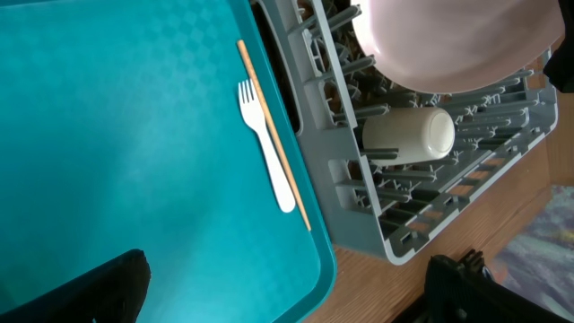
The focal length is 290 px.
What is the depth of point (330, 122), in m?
0.31
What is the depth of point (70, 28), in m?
0.24
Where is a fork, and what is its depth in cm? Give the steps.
Position in the image: (252, 111)
Edge pixels: (241, 82), (288, 212)
Span in the image = √((288 − 241)² + (212 − 82)²) = 138 px
Physical span ≈ 16.0 cm
Depth = focal length × physical span ÷ span in the image = 290 × 16.0 ÷ 138 = 33.6 cm
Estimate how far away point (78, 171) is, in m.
0.25
